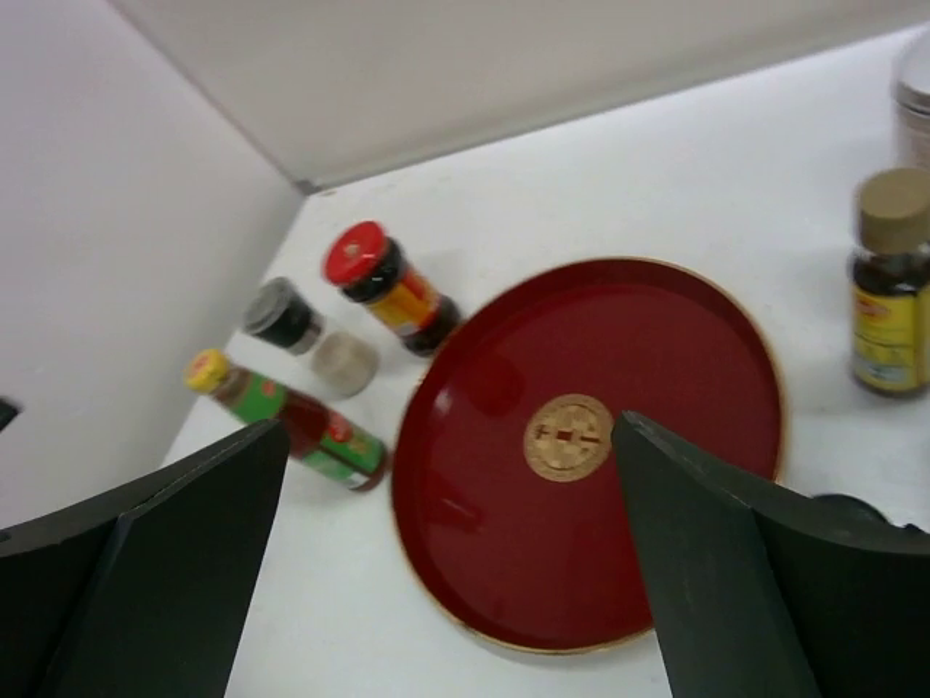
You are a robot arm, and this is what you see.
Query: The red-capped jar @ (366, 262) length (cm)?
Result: 13.3 centimeters.
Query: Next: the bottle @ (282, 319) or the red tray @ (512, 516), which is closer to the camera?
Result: The red tray.
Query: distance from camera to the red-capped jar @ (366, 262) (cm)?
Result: 46.6 centimeters.
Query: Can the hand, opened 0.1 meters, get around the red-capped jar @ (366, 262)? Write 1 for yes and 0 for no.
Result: 1
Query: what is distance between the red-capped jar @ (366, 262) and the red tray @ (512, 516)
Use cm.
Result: 23.0 centimeters.
